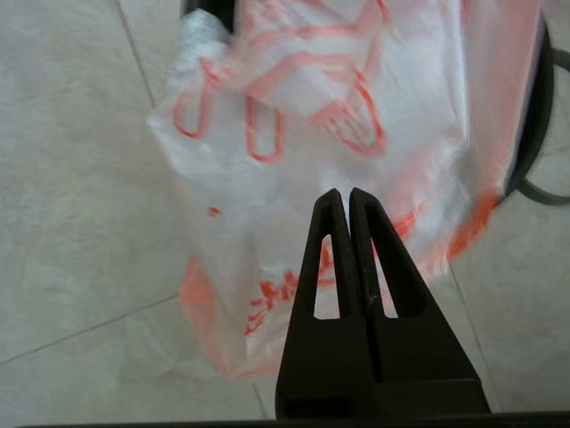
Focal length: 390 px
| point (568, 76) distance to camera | 61.5 cm |
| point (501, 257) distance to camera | 54.8 cm |
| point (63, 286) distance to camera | 44.4 cm |
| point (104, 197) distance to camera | 46.3 cm |
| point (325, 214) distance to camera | 12.0 cm |
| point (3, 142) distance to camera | 45.0 cm |
